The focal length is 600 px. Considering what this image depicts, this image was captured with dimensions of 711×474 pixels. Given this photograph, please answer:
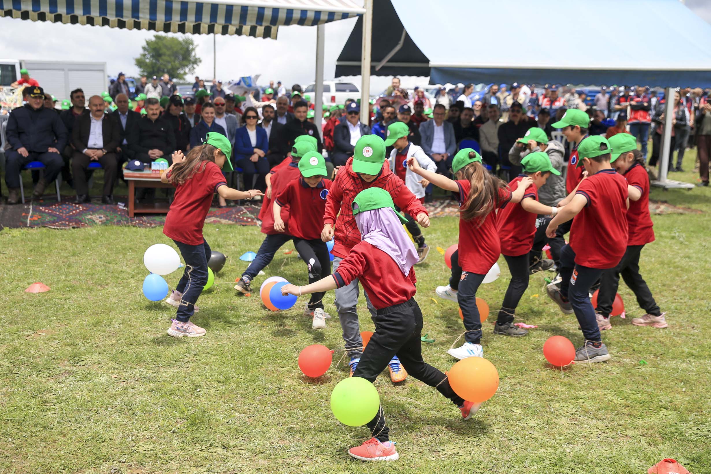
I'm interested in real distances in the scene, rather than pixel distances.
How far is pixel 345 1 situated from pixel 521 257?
6.32m

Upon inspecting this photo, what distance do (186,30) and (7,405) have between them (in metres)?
8.80

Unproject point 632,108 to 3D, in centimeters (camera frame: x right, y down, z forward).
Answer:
(821, -381, 1778)

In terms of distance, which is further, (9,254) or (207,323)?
(9,254)

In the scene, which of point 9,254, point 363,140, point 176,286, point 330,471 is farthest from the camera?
point 9,254

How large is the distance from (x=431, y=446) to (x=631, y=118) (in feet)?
54.8

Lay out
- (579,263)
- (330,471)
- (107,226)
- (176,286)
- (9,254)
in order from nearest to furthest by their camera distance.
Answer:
(330,471) < (579,263) < (176,286) < (9,254) < (107,226)

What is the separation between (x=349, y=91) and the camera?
29422mm

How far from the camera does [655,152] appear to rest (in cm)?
1669

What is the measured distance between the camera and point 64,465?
3420mm

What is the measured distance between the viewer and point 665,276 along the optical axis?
7559 millimetres

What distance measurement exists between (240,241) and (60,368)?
4112 mm

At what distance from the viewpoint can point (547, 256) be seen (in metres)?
7.77

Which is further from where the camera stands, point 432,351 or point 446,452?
point 432,351

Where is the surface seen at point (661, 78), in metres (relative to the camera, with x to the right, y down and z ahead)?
(5.88, -3.05, 11.51)

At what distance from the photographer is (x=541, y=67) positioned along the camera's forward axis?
1067 centimetres

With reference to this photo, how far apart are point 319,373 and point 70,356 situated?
205 centimetres

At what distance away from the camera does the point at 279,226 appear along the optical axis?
5.59 meters

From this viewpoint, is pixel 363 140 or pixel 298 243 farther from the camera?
pixel 298 243

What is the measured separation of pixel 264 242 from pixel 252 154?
208 inches

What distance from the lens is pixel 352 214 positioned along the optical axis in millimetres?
4609

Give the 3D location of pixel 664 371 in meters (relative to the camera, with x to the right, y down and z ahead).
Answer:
(2.53, 1.10, 4.91)

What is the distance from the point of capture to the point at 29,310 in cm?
573
